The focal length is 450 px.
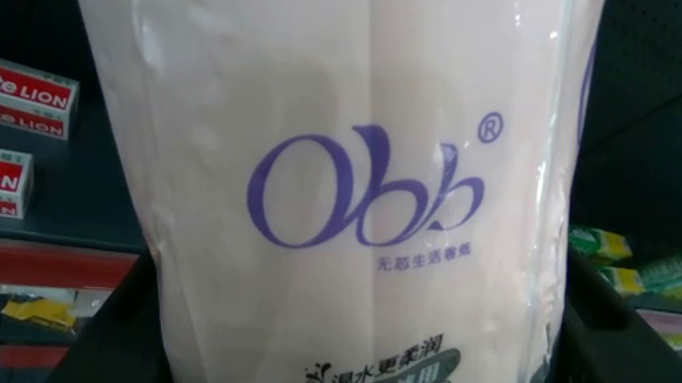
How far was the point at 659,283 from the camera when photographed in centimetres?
67.9

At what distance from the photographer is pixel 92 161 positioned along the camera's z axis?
391 millimetres

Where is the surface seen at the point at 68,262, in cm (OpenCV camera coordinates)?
(-22.0, 5.7, 34.9)

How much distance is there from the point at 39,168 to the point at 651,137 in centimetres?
74.8

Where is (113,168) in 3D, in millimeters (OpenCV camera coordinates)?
(-206, -21, 398)

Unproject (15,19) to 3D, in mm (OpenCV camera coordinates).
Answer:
(-316, -167, 426)

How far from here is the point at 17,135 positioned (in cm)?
36.7

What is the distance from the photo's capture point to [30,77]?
35.3cm

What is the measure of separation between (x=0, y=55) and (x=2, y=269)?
0.219 metres

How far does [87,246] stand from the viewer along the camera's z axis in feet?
1.169

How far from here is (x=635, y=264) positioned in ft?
2.273

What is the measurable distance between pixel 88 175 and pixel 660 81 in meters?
0.675

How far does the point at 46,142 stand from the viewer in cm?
37.6

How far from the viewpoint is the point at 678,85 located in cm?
61.6

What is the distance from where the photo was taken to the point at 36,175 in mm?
359

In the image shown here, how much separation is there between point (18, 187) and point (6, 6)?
0.230m
